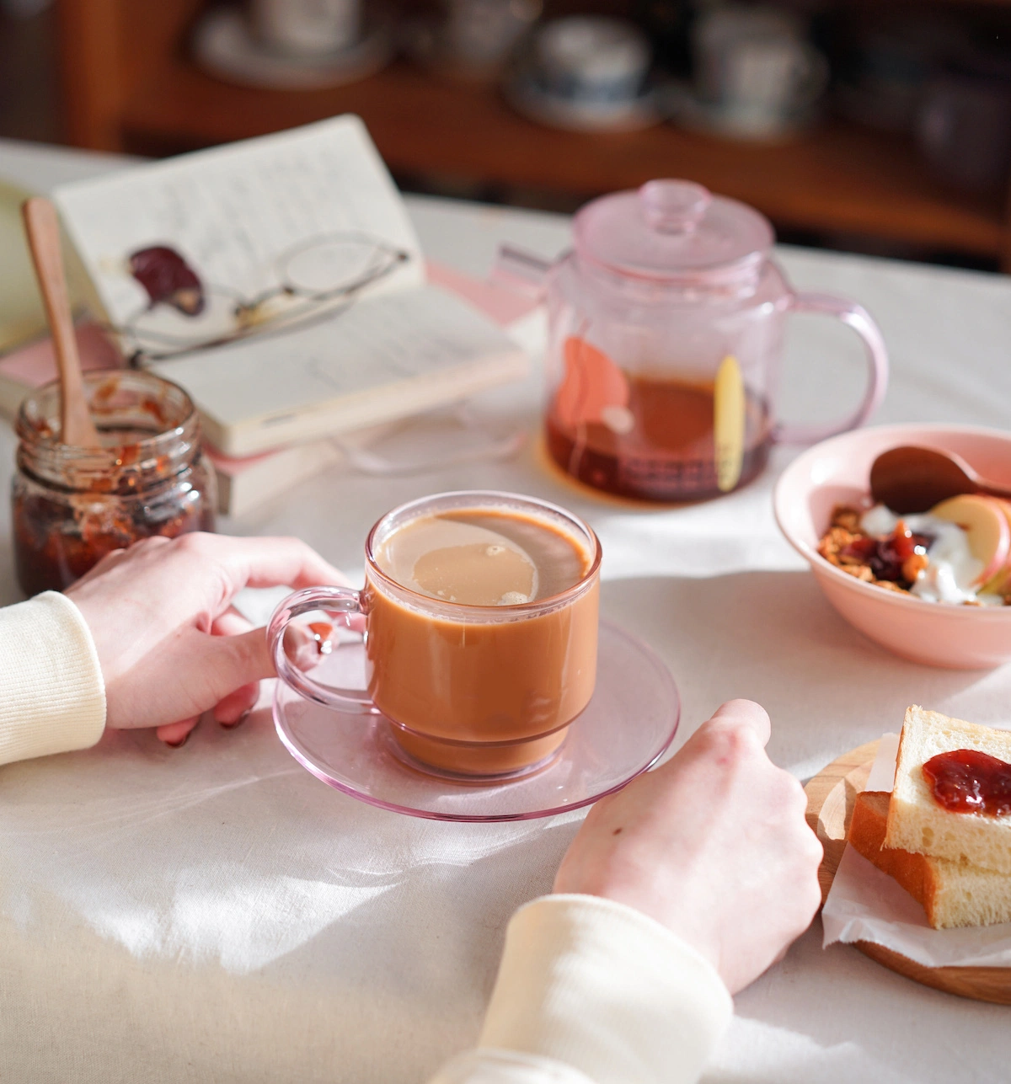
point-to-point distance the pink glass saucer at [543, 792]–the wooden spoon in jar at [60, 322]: 268 millimeters
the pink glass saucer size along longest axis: 137 millimeters
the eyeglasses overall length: 142 millimeters
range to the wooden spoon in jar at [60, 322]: 756 millimeters
